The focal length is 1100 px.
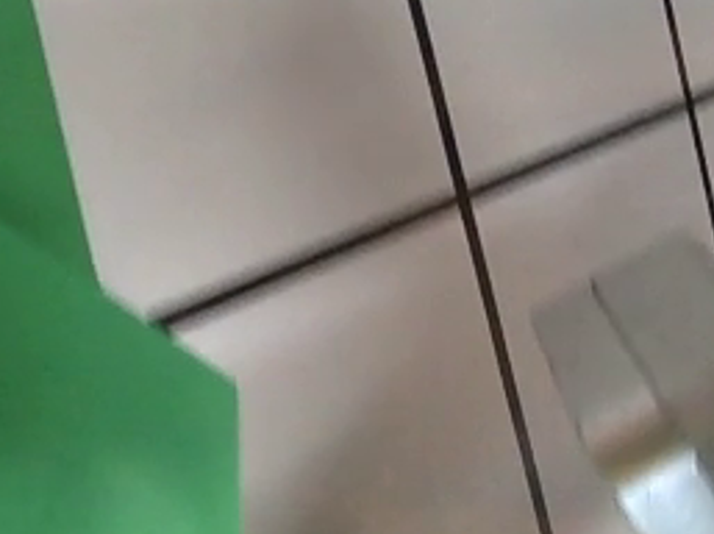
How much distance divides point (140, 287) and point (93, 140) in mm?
23

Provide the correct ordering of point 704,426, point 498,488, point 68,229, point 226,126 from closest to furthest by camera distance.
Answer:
1. point 704,426
2. point 68,229
3. point 226,126
4. point 498,488

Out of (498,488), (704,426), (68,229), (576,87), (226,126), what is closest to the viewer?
(704,426)

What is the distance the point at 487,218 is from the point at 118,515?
104mm

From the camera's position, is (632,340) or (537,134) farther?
(537,134)

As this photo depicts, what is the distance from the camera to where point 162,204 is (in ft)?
0.545

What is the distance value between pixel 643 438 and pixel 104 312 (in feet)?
0.245

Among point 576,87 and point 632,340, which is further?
point 576,87

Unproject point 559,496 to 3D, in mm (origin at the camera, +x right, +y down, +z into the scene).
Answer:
(42, 48, 234)

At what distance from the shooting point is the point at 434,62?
0.216m

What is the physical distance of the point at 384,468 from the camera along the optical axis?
197 millimetres

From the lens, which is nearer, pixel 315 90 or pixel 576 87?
pixel 315 90

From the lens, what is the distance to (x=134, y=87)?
16.4cm

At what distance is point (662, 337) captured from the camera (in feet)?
0.415

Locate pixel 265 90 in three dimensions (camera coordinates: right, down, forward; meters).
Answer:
(-0.015, -0.029, 0.183)

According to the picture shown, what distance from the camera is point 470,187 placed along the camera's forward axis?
221mm

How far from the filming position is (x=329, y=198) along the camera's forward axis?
192 mm

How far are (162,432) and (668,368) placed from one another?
7.3 cm

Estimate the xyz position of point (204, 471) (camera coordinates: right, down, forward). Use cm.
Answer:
(-2.3, 3.0, 16.2)

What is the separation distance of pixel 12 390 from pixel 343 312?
6.7 centimetres

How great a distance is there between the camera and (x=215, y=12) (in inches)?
6.95

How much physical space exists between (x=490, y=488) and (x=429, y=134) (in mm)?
70

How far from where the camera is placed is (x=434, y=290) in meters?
0.210
